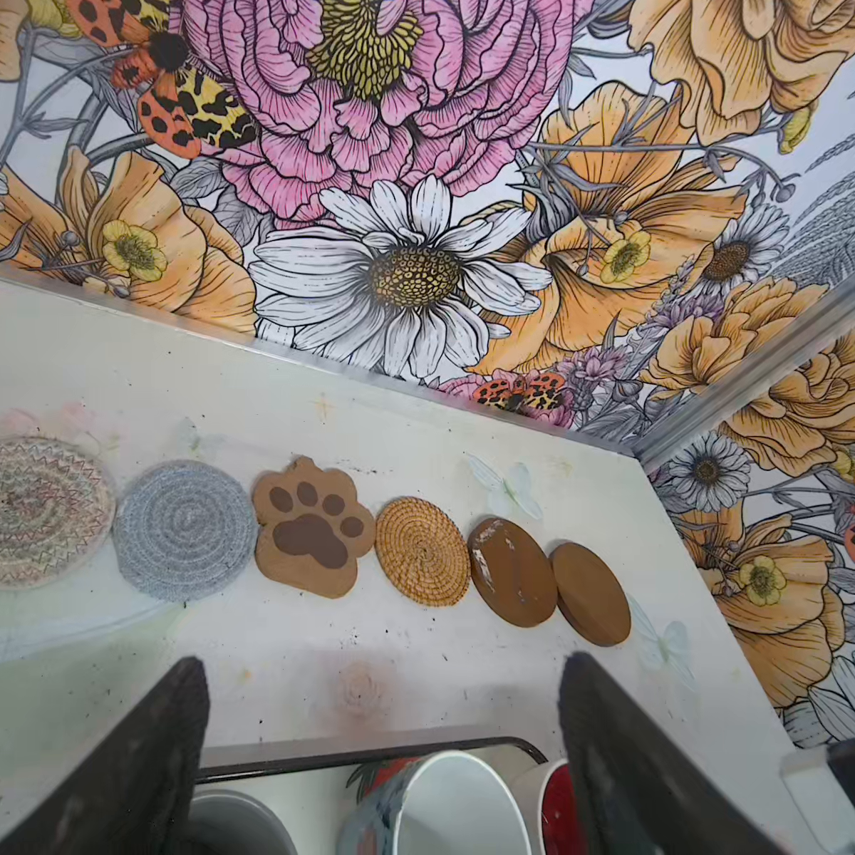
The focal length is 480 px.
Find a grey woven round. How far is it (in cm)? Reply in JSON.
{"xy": [182, 529], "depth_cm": 37.2}
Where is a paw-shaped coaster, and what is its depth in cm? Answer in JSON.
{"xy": [313, 529], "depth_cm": 42.6}
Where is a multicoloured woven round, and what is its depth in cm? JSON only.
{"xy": [17, 510], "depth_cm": 32.6}
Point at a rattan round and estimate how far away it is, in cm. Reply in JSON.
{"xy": [423, 551], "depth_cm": 47.2}
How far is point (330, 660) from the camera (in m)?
0.371
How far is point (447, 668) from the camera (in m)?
0.414
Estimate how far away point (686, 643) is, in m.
0.590
